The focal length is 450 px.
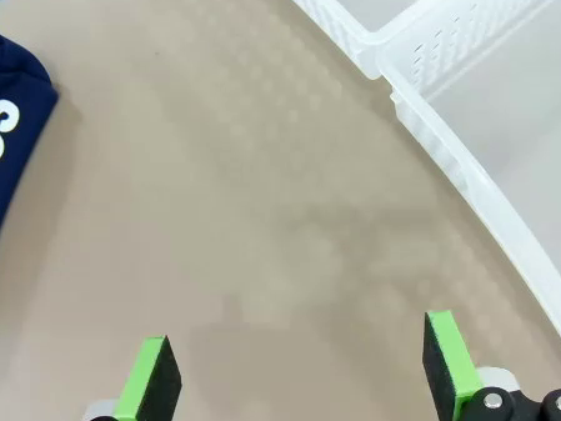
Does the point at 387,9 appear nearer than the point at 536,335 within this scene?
No

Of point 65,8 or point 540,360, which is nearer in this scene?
point 540,360

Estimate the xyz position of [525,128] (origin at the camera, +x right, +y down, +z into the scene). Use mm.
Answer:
(139, -46, 228)

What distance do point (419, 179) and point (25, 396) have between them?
0.302 m

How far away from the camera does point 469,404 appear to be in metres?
0.090

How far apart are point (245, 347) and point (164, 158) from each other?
123mm

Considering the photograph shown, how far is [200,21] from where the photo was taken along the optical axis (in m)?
0.272

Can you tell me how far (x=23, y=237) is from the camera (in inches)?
11.14

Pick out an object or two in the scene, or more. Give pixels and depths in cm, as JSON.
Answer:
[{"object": "basket wall", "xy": [500, 216], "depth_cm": 16.2}]

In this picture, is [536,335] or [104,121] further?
[104,121]

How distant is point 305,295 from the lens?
0.246 meters

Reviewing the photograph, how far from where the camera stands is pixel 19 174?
28.6cm

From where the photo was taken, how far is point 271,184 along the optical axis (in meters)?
0.255

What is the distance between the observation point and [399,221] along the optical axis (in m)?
0.240

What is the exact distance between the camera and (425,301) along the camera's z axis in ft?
0.767

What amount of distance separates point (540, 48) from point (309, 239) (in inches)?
7.14

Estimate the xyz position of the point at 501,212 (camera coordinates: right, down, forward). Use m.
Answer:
(0.086, 0.001, 0.162)

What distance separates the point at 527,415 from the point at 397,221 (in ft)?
0.521
